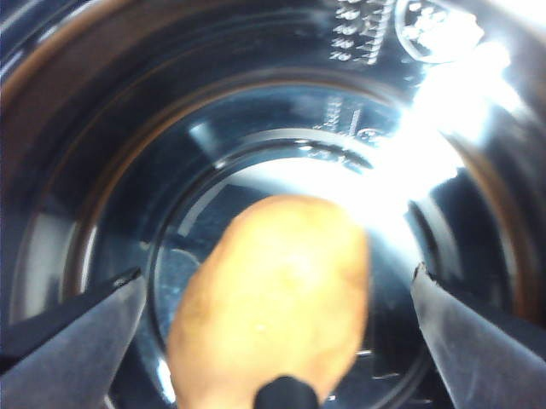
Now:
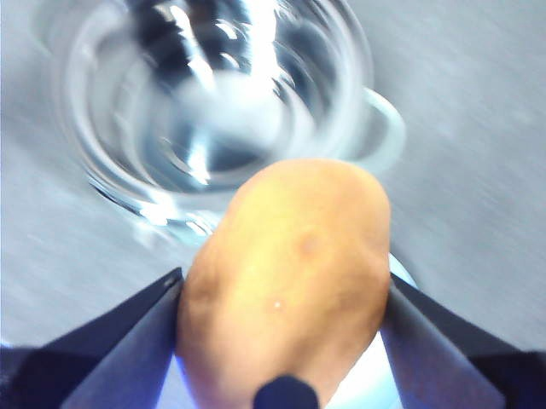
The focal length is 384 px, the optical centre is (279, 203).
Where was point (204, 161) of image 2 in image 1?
hidden
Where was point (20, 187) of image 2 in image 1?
out of view
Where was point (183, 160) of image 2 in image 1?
hidden
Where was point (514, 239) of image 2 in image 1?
out of view
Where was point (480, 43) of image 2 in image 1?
out of view
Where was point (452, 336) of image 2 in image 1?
on the gripper
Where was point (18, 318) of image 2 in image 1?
out of view
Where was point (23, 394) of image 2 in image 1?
on the gripper
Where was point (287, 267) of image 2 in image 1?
moved
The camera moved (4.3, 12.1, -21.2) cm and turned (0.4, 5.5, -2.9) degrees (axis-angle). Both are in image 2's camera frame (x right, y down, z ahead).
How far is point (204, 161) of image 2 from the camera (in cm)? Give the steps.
In image 1: hidden, so can't triangulate
Depth by eye ≈ 39.2 cm
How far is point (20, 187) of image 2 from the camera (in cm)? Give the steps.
In image 1: out of view, so can't triangulate
Depth by eye ≈ 39.8 cm
